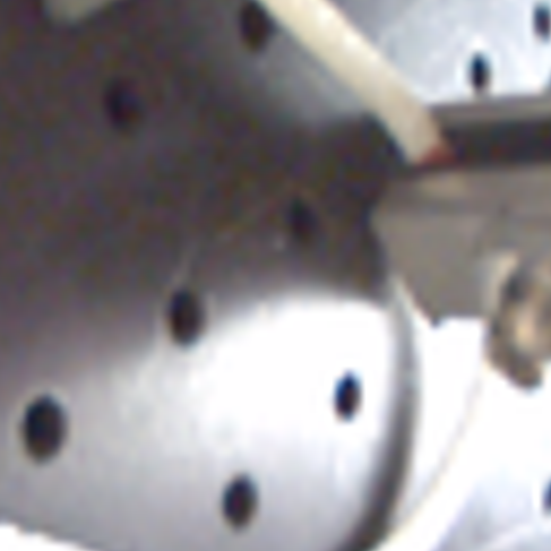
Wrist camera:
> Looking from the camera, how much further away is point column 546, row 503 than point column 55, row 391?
80 millimetres
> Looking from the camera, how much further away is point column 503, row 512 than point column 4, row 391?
67 millimetres
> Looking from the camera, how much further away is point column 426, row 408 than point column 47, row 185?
47 millimetres
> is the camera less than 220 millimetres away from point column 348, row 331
yes
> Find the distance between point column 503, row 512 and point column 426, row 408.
32 millimetres
